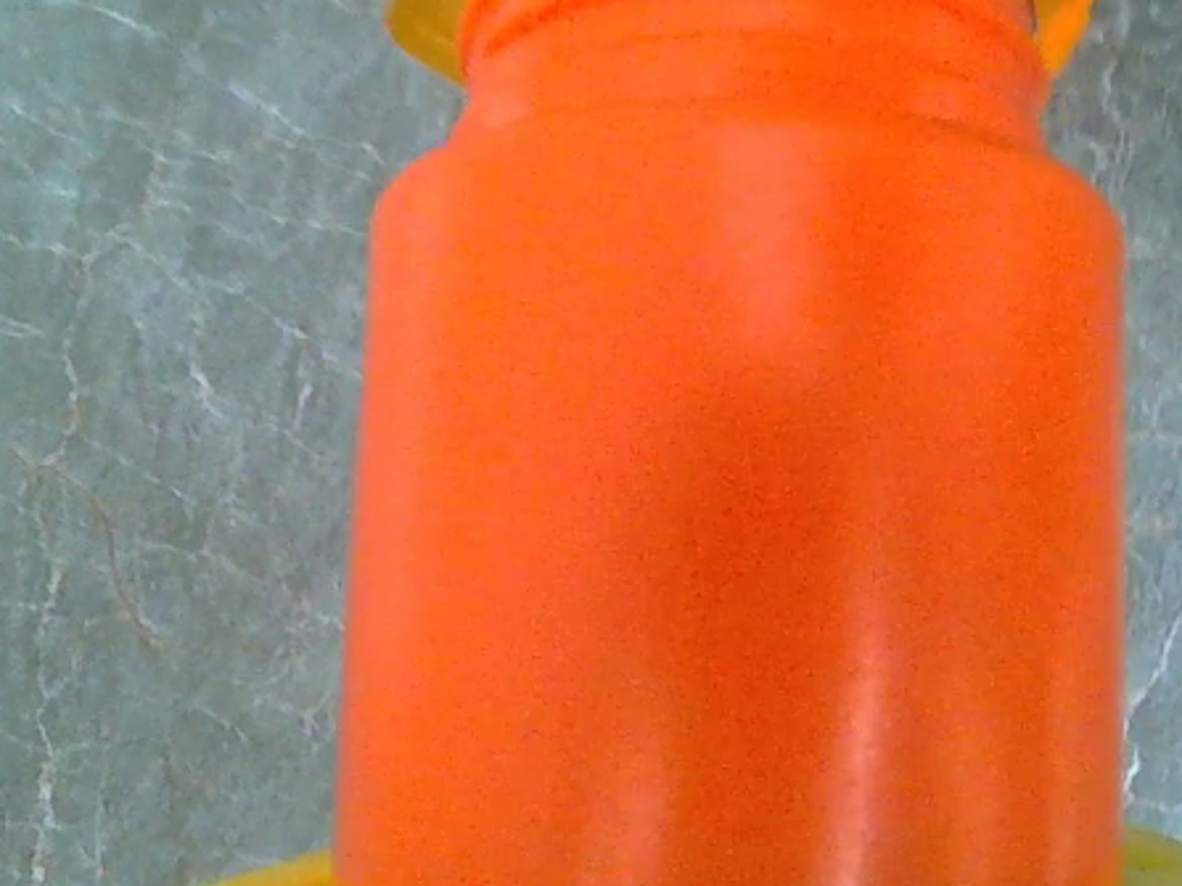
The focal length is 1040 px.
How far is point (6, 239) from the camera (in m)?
0.184
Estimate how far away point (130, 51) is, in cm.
17.7
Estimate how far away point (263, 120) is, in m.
0.174
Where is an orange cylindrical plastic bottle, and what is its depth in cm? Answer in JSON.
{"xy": [731, 784], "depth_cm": 5.2}
